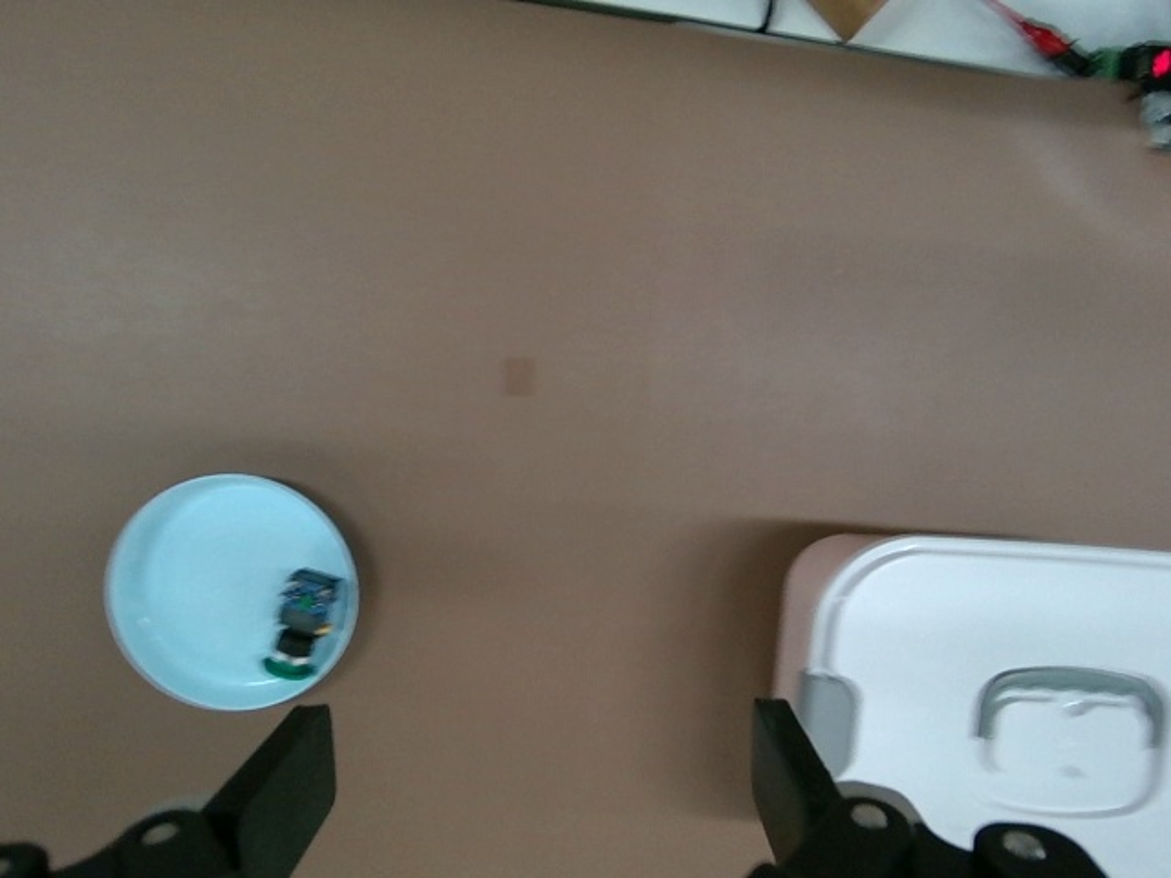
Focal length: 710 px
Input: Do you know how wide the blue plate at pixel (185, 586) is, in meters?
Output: 0.191 m.
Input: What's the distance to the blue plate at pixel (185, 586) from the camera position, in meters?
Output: 0.551 m.
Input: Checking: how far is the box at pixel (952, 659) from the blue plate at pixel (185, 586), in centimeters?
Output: 55.0 cm.
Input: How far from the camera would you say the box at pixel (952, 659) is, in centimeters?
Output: 42.5 cm.
